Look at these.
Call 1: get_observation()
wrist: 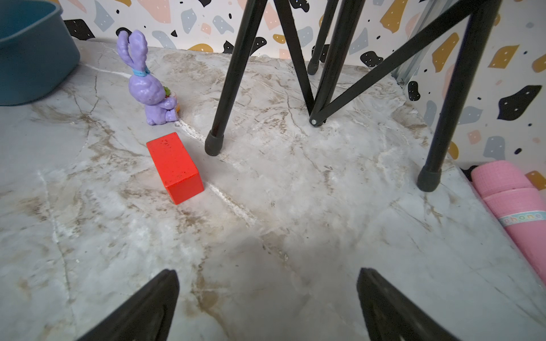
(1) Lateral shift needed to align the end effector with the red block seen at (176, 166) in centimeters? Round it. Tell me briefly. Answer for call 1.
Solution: Probably 8 centimetres to the left.
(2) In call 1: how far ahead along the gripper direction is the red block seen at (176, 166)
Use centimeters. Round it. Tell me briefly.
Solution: 8 centimetres or so.
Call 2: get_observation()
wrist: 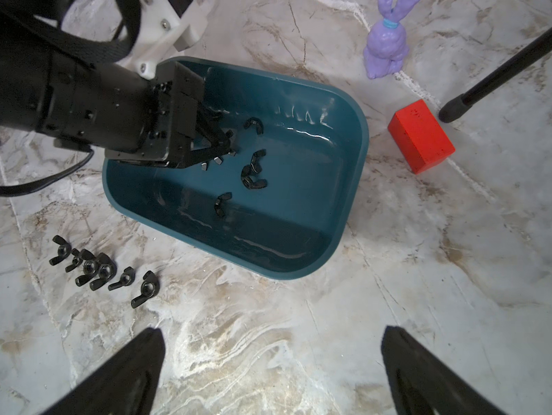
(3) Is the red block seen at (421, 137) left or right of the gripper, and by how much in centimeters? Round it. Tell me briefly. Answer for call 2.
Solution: Approximately 14 centimetres to the right.
